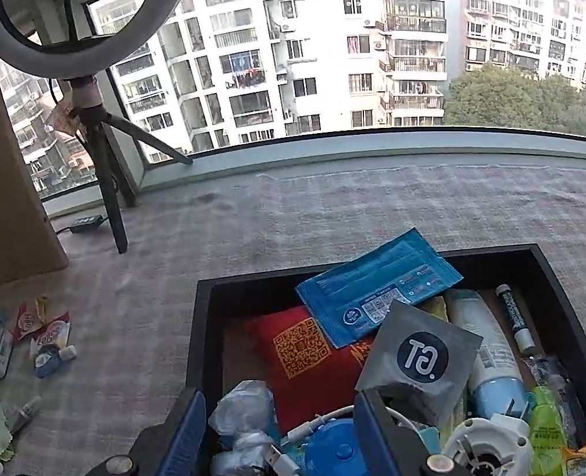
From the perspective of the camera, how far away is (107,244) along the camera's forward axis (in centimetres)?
44.4

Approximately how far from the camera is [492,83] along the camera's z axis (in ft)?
1.539

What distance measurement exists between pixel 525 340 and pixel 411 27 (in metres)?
0.418

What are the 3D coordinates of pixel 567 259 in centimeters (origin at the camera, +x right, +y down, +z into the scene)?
(32.6, 0.8, 33.5)

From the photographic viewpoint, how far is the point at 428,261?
28.8cm

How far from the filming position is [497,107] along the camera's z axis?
49.5 cm

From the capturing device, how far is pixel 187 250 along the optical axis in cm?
40.9

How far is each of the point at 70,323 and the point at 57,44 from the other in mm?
320

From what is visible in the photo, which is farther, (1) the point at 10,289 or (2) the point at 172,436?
(1) the point at 10,289

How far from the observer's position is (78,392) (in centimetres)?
28.2

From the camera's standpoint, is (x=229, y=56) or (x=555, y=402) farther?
(x=229, y=56)

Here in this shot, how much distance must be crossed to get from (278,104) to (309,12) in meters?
0.145

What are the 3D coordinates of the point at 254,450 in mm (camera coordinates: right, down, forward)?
(-25, 137, 203)

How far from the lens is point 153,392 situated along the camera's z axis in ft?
0.916

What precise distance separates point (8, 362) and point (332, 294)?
1.290 ft

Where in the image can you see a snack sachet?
(583, 473)

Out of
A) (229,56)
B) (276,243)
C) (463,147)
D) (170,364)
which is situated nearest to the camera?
(170,364)

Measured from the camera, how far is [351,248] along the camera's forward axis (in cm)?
37.8
